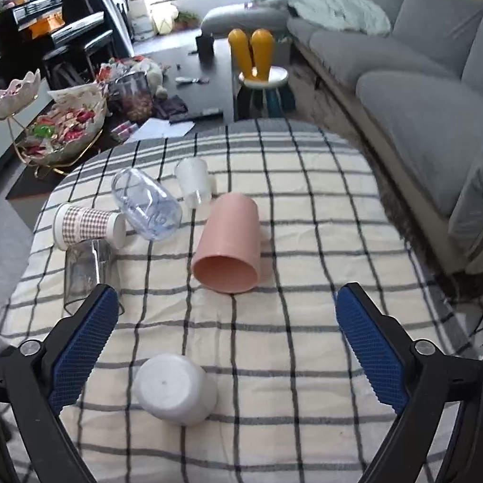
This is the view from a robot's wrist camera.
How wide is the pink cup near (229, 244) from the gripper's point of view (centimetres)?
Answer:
6.7
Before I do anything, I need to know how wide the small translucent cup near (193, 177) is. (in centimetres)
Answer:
5.3
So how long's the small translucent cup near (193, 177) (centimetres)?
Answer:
7.7
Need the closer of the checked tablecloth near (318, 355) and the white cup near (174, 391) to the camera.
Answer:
white cup
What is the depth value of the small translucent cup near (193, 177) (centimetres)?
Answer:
41.9
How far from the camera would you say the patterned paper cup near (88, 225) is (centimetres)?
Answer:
35.9
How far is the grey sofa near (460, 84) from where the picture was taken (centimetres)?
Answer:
86.8
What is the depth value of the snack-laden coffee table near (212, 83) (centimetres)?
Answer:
100.3
